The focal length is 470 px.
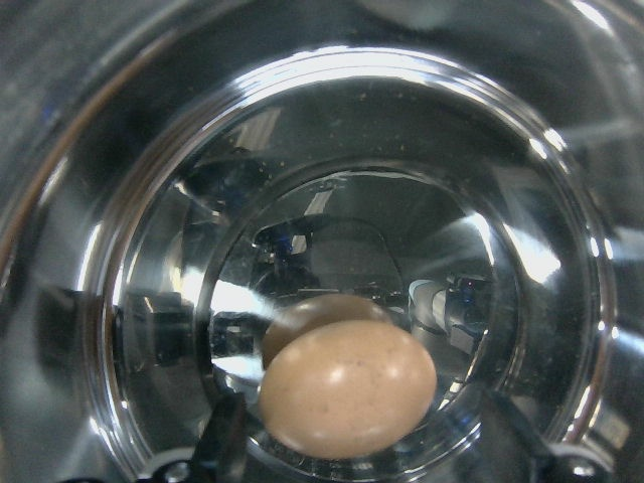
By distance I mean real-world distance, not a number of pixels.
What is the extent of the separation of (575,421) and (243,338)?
0.15 meters

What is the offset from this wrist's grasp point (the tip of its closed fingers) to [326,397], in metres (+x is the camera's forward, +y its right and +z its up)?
(-0.017, -0.012, 0.010)

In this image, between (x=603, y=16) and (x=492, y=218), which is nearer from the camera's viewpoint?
(x=603, y=16)

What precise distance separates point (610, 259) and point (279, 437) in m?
0.15

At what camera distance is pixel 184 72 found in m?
0.16

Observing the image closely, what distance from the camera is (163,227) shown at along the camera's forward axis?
6.80 inches

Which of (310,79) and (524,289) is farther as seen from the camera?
(524,289)

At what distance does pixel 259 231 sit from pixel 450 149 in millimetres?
82

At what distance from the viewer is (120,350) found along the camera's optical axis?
0.17 meters

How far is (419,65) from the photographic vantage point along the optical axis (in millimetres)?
169

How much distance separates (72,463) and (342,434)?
86mm

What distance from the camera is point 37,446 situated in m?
0.14

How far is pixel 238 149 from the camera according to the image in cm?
17.3

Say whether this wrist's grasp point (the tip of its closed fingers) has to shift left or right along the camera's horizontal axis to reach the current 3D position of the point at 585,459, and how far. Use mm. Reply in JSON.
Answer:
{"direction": "right", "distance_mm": 47}

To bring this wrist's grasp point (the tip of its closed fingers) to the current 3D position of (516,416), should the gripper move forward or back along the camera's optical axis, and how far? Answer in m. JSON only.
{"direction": "back", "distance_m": 0.030}

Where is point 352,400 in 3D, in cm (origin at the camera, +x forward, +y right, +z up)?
(14.3, 0.8, -4.9)

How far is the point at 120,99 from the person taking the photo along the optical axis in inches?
5.92

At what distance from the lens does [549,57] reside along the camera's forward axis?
164 mm

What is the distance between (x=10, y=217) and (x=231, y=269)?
0.07 metres

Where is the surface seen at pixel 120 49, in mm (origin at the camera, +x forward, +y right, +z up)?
(142, -63, 59)

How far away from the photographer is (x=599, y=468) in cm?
10.3

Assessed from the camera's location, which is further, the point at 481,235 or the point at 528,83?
the point at 481,235

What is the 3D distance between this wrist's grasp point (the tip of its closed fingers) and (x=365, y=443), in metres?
0.02

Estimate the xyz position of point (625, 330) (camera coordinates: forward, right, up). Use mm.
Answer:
(187, 121, -36)

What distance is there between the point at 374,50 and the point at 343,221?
65mm
